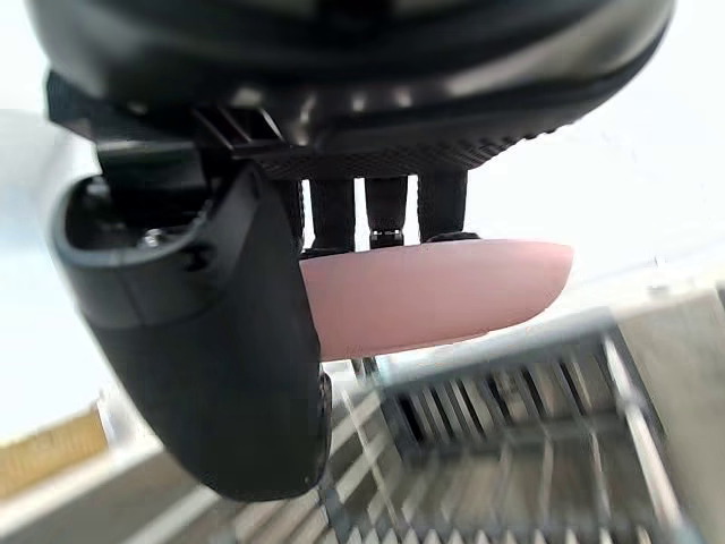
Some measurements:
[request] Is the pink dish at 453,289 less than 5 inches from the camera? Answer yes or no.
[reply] yes
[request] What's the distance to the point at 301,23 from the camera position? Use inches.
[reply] around 1.6 inches
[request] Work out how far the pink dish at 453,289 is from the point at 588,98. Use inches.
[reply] around 1.9 inches
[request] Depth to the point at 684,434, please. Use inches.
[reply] around 8.3 inches
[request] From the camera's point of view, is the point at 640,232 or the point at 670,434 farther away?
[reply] the point at 640,232
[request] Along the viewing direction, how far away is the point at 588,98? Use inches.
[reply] around 2.1 inches
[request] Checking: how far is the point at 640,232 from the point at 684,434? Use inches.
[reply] around 7.9 inches
